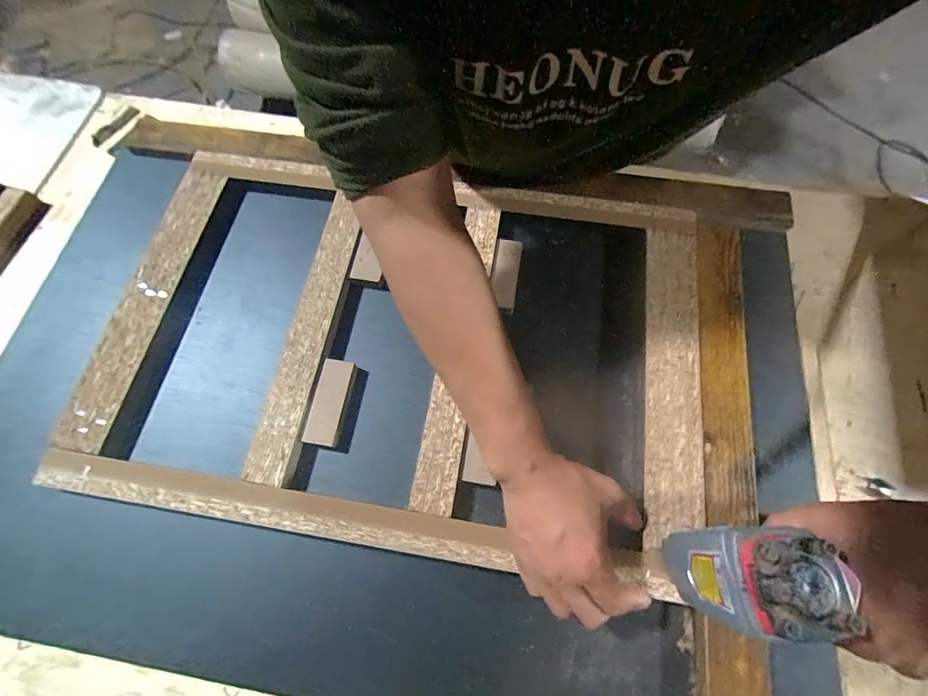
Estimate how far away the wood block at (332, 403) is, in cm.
38.2
